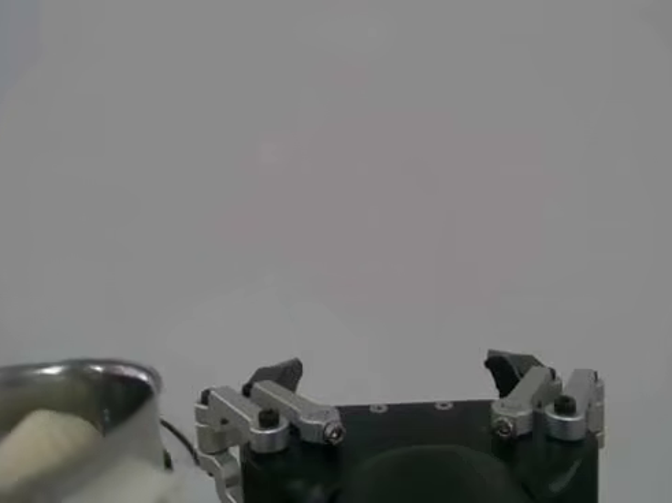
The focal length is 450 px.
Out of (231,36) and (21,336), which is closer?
(231,36)

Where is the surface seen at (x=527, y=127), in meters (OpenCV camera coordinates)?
(0.182, -0.118, 0.416)

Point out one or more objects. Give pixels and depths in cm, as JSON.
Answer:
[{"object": "steamer", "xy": [55, 390], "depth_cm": 44.5}]

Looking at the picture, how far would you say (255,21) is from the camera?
1.769 ft

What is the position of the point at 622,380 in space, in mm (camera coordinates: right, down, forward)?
(272, 123, 404)

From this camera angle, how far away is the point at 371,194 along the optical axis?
48.9cm

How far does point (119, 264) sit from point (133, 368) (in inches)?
11.48

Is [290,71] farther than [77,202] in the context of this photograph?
No

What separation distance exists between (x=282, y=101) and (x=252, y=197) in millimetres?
118

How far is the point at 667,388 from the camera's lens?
38.9cm

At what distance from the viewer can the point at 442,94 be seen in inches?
17.52

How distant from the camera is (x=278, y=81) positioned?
1.735 ft

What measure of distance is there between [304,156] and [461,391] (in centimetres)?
31.4

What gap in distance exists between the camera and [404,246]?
1.575ft

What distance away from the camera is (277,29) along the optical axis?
527 millimetres

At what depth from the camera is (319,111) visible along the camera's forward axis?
50.7 cm

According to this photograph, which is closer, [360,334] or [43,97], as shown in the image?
[360,334]

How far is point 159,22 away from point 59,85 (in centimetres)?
19.3
